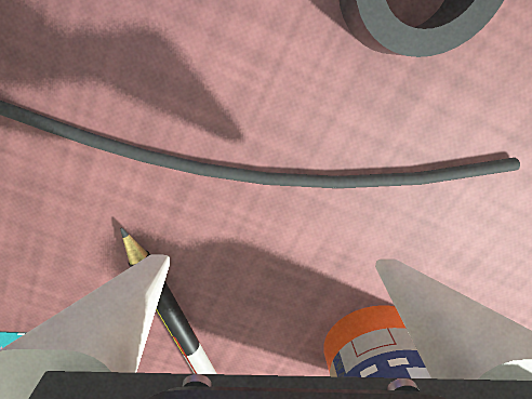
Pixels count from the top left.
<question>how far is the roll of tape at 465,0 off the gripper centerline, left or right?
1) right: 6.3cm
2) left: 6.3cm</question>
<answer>1</answer>
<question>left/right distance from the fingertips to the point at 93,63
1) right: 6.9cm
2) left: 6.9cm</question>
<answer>2</answer>
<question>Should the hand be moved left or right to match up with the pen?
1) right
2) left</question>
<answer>2</answer>
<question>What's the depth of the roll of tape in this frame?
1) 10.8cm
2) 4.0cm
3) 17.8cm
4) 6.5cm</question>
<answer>1</answer>
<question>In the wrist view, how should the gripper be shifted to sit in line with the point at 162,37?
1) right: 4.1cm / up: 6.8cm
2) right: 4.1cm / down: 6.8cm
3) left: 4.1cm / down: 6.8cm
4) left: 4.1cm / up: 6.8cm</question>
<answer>4</answer>
